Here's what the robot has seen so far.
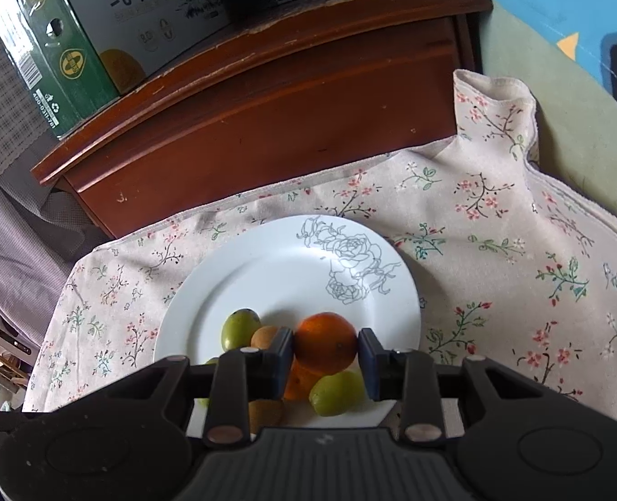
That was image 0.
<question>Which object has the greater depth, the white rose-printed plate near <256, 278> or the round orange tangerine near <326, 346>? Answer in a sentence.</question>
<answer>It's the white rose-printed plate.</answer>
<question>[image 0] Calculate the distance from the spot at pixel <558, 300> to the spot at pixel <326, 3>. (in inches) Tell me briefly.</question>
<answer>Close to 10.3 in.</answer>
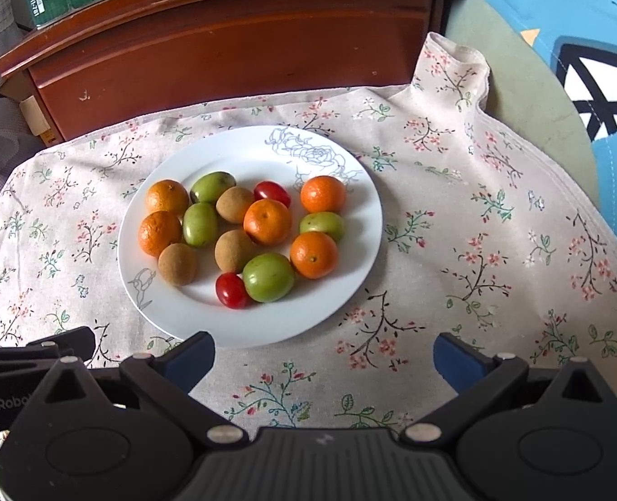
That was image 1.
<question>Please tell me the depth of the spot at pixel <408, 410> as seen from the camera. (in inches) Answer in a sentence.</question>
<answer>The spot at pixel <408, 410> sits about 6.9 in away.</answer>
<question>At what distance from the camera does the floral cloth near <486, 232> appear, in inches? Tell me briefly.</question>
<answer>About 9.6 in from the camera.</answer>
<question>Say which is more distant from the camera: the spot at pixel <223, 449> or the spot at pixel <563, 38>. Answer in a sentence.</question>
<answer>It would be the spot at pixel <563, 38>.</answer>
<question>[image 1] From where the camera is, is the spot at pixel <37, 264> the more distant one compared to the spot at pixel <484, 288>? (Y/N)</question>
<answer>Y</answer>
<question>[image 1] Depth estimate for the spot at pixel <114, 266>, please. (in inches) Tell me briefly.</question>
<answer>Close to 9.6 in.</answer>
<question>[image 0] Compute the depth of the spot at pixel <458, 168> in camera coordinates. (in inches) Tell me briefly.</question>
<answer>10.9 in, roughly.</answer>
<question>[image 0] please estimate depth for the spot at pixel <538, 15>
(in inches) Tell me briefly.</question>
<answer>4.8 in or so.</answer>
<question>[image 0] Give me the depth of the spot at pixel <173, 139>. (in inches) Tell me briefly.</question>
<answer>11.4 in or so.</answer>
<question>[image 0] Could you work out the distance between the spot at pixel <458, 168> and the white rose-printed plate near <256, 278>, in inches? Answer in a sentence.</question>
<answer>The distance is about 7.9 in.</answer>
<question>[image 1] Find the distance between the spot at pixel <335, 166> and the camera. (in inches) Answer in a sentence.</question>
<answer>Its depth is about 10.7 in.</answer>
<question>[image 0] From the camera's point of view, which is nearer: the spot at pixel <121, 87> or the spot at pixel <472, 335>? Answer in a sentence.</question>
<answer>Pretty sure it's the spot at pixel <472, 335>.</answer>
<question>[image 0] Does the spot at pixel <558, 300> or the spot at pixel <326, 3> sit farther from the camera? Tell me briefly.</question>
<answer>The spot at pixel <326, 3>, by depth.</answer>
